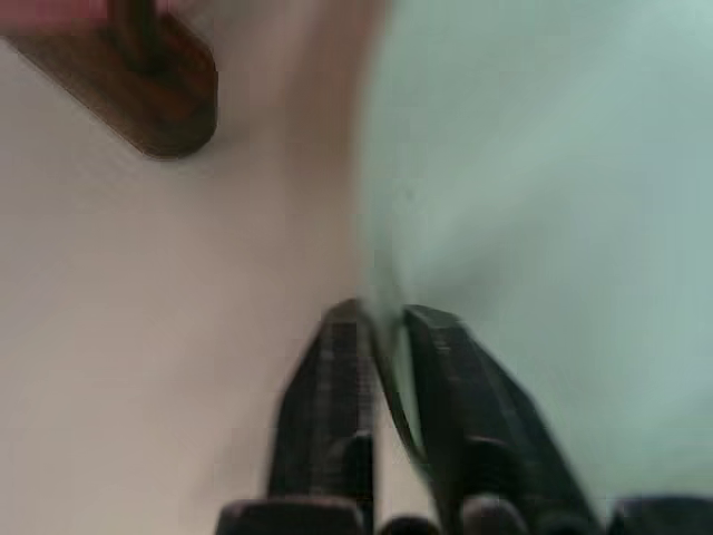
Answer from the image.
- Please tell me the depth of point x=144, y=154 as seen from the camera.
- 106 mm.
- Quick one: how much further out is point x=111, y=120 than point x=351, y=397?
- 35 mm.
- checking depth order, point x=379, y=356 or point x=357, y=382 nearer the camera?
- Point x=357, y=382.
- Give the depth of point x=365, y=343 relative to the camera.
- 77 mm.
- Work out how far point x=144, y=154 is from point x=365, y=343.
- 73 mm.
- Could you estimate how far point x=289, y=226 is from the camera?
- 109 mm.
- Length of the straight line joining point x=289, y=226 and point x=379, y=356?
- 40 mm.
